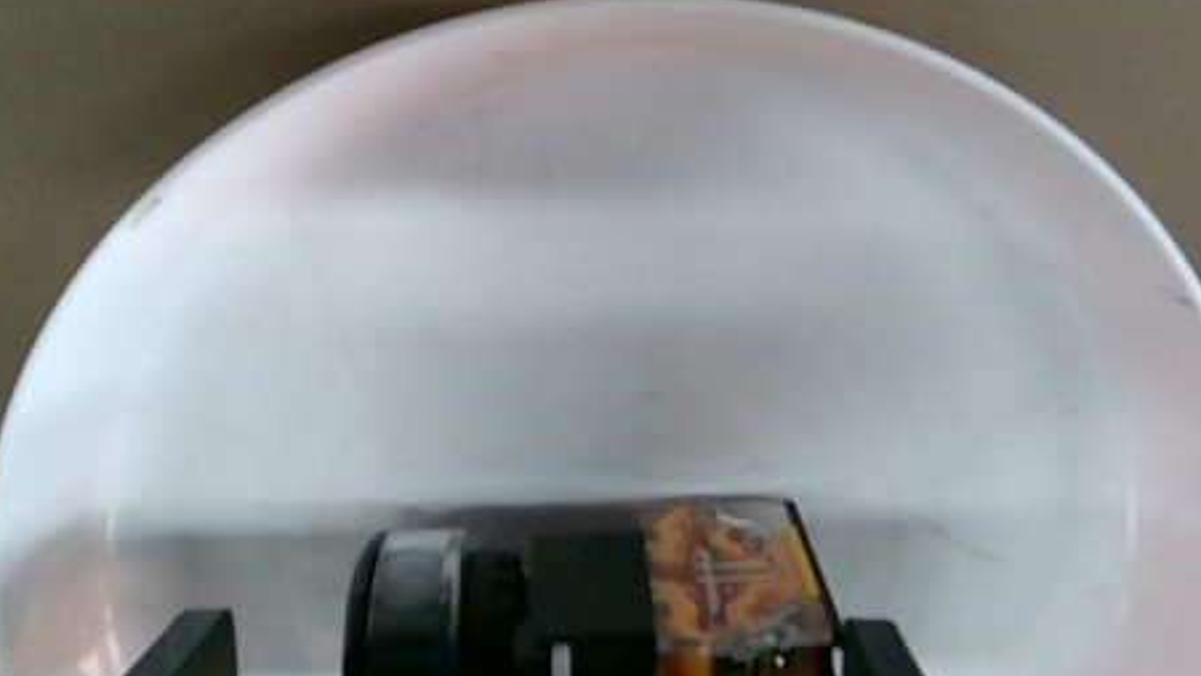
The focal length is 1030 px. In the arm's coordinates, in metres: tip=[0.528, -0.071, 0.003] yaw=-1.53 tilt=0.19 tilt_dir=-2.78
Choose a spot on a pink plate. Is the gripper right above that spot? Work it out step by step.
Pink plate: at (637, 294)
Where the gripper would land: (548, 643)
Gap right in the picture ~ 0.014 m
Gap up in the picture ~ 0.056 m
Picture right, in the arm's axes = (cos(yaw), sin(yaw)) = (cos(-1.53), sin(-1.53)) = (0.041, -0.999)
Picture up, in the arm's axes = (-sin(yaw), cos(yaw)) = (0.999, 0.041)
Move = gap right * picture right + gap up * picture up = 0.014 * (0.041, -0.999) + 0.056 * (0.999, 0.041) = (0.057, -0.012) m
Goal = tip + move = (0.528, -0.071) + (0.057, -0.012) = (0.585, -0.083) m
Distance to move = sqrt(0.057**2 + (-0.012)**2) = 0.058 m
Lined up (within 0.02 m)? 0.058 >= 0.02, so no
